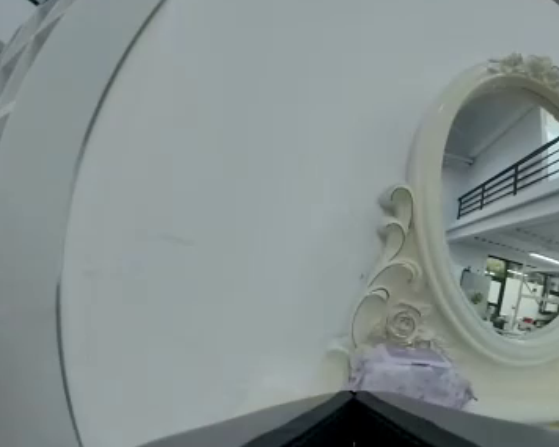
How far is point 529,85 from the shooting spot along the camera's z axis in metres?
0.316

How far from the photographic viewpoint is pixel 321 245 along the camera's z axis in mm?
420

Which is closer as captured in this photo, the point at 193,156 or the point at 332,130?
the point at 332,130

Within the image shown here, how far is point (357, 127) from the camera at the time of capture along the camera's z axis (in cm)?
43.6

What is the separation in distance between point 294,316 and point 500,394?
0.428m

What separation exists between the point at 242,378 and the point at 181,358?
0.148 meters

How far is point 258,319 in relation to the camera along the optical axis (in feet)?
1.412

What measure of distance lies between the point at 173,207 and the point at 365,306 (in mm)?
437

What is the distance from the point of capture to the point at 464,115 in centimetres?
36.0

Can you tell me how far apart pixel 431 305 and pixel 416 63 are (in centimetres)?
50.1

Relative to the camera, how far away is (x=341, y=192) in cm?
42.6

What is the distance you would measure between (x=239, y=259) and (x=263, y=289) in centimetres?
7.3

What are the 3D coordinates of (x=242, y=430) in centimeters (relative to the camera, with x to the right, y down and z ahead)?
(-1.7, 6.6, 6.1)

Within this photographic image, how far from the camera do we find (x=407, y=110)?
413 mm

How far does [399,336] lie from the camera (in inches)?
11.92

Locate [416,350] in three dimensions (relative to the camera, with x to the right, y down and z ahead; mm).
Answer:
(186, 175, 258)

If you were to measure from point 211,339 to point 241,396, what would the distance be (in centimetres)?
13.1

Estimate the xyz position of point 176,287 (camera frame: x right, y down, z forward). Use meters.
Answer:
(-0.219, 0.126, 0.493)

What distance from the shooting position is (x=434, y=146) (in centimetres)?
35.0

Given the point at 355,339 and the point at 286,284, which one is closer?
the point at 355,339

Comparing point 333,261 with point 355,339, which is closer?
point 355,339
